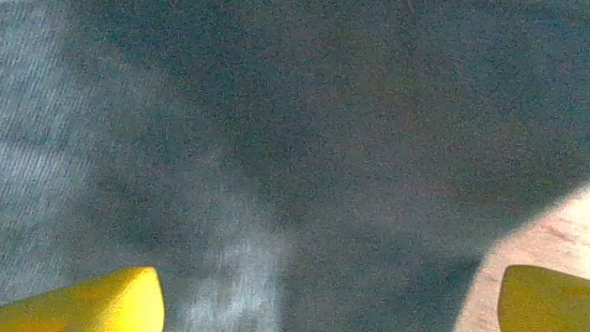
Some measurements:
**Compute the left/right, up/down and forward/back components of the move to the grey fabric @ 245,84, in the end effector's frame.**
left: 21 mm, then up: 24 mm, then forward: 44 mm

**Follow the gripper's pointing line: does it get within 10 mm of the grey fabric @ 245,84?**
no

